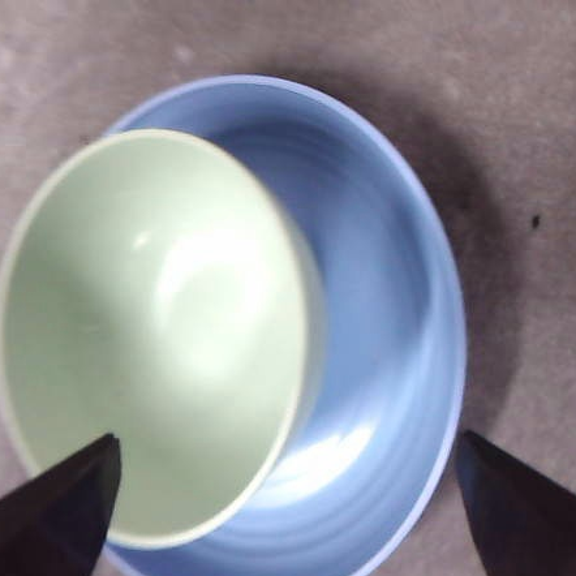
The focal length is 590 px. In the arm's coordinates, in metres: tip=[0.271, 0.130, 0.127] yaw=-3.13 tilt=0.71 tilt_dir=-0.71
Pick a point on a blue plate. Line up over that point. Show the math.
Blue plate: at (352, 485)
Going straight down, the gripper lands at: (422, 419)
Gap right in the image ≈ -0.029 m
Gap up in the image ≈ -0.027 m
Image right, in the arm's axes = (cos(yaw), sin(yaw)) = (cos(-3.13), sin(-3.13)) = (-1.000, -0.012)
Image up, in the arm's axes = (-sin(yaw), cos(yaw)) = (0.012, -1.000)
Move = gap right × image right + gap up × image up = -0.029 × (-1.000, -0.012) + (-0.027) × (0.012, -1.000) = (0.029, 0.027) m
New position = tip + move = (0.271, 0.130) + (0.029, 0.027) = (0.300, 0.157) m
Length of the move = √(0.029² + 0.027²) = 0.040 m
Lined up before moving (within 0.02 m)? 0.040 ≥ 0.02, so no
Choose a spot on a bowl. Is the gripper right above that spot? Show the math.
Bowl: at (159, 300)
Going straight down, the gripper lands at: (422, 419)
Gap right in the image ≈ -0.120 m
Gap up in the image ≈ 0.043 m
Image right, in the arm's axes = (cos(yaw), sin(yaw)) = (cos(-3.13), sin(-3.13)) = (-1.000, -0.012)
Image up, in the arm's axes = (-sin(yaw), cos(yaw)) = (0.012, -1.000)
Move = gap right × image right + gap up × image up = -0.120 × (-1.000, -0.012) + 0.043 × (0.012, -1.000) = (0.121, -0.042) m
New position = tip + move = (0.271, 0.130) + (0.121, -0.042) = (0.392, 0.088) m
Length of the move = √(0.121² + (-0.042)²) = 0.128 m
Lined up (within 0.02 m)? 0.128 ≥ 0.02, so no
